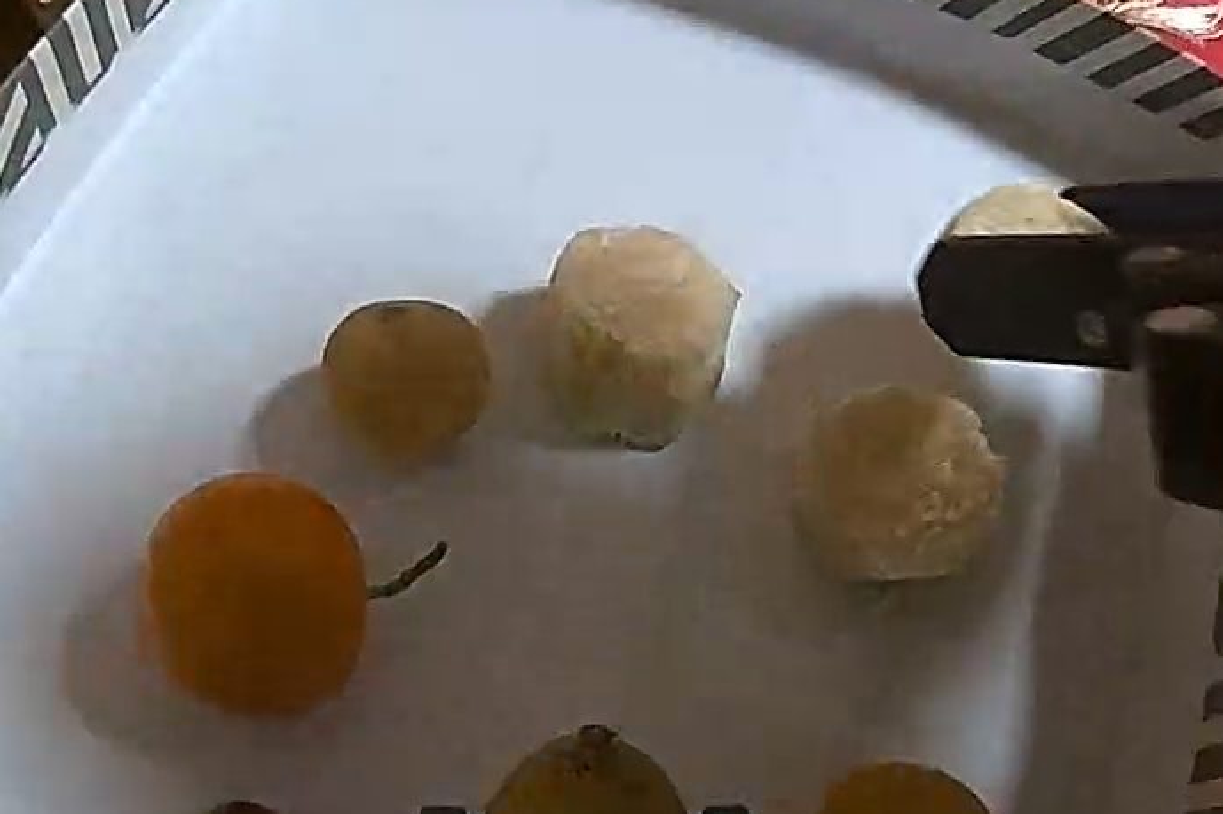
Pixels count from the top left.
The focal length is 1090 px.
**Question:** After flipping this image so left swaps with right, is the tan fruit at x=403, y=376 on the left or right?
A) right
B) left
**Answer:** A

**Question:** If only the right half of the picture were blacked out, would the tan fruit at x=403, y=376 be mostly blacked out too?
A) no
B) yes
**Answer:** A

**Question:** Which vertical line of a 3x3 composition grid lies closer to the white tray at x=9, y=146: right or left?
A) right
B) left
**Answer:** B

